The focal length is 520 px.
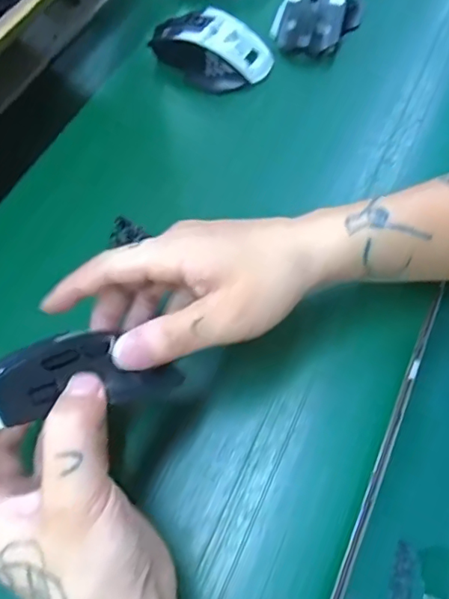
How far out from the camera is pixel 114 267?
0.272 metres

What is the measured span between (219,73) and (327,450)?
1.060 feet

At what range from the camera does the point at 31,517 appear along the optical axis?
22.0 cm

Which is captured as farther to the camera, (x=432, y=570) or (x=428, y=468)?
(x=428, y=468)

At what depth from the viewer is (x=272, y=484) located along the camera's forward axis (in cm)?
30.0

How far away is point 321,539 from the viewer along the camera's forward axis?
11.29 inches

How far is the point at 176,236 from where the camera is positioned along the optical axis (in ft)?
0.886

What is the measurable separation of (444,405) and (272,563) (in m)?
0.140

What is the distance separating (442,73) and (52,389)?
46.9 centimetres

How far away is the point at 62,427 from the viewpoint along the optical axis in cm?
21.0

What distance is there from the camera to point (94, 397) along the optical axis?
0.227 metres

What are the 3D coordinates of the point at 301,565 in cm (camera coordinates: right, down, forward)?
(4.2, 14.1, 28.0)

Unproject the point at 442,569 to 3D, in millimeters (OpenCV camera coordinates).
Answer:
(115, 141, 272)

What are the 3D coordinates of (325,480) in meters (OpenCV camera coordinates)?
(0.059, 0.105, 0.305)

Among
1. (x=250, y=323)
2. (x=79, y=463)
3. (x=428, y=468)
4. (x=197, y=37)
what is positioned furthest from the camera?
(x=197, y=37)

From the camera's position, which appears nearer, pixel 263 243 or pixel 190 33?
pixel 263 243

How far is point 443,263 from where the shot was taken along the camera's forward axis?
1.004 feet

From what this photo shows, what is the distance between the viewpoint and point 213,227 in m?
0.273

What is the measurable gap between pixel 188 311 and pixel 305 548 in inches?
5.73

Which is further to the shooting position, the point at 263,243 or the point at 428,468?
the point at 428,468

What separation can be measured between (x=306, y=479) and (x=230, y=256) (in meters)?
0.140

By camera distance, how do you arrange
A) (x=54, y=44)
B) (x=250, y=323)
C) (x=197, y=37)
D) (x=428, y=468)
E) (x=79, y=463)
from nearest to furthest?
(x=79, y=463) → (x=250, y=323) → (x=428, y=468) → (x=197, y=37) → (x=54, y=44)
